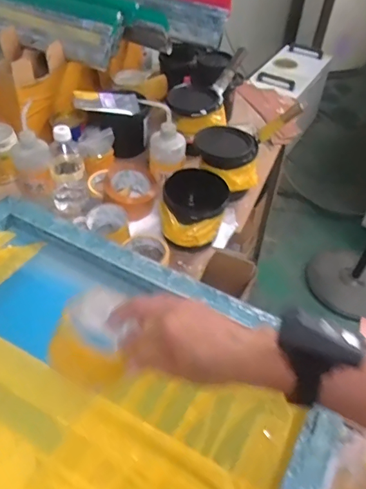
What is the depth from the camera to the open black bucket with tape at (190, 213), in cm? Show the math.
Opposite edges: (194, 168), (194, 249)
Real span across the view ≈ 15.4 cm
Span in pixels = 249 − 168 = 81 px
Focal length ≈ 440 px
Distance from the camera = focal length × real span / span in pixels = 440 × 15.4 / 81 = 83.7 cm
